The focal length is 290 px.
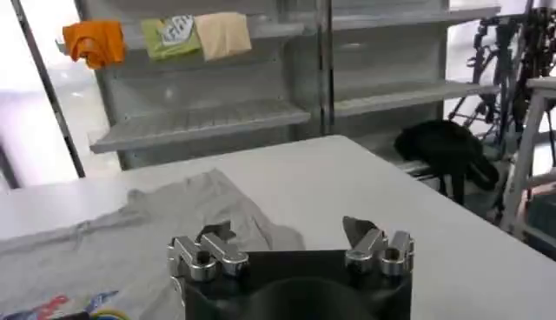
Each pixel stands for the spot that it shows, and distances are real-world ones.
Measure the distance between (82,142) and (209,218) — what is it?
0.908 metres

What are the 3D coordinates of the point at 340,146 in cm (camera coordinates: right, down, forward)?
(14.1, -4.5, 68.2)

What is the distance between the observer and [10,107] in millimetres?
1534

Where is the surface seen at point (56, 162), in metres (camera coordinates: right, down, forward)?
(-1.317, -0.019, 1.670)

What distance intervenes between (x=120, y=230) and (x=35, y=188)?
1.124ft

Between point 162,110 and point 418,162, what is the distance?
1.357 metres

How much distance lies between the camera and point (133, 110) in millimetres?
1455

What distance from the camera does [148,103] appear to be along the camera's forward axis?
57.48 inches

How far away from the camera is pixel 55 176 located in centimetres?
169.6

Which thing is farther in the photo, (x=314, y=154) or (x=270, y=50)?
(x=270, y=50)

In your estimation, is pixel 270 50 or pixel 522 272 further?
pixel 270 50

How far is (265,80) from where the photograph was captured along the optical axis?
1.545 metres

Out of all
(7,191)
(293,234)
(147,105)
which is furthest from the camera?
(147,105)

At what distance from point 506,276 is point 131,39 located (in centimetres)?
122.3

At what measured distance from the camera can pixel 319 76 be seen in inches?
44.80

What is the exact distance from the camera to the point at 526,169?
1279 millimetres

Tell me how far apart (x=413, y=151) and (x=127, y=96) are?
4.975 feet

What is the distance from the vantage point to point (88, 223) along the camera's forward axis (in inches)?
17.74

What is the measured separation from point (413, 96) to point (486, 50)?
2.323 feet

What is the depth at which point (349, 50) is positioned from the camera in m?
1.585

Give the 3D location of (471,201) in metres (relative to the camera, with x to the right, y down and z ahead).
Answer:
(0.943, 0.178, 1.415)

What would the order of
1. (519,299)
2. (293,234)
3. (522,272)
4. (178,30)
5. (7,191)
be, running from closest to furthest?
(519,299)
(522,272)
(293,234)
(7,191)
(178,30)
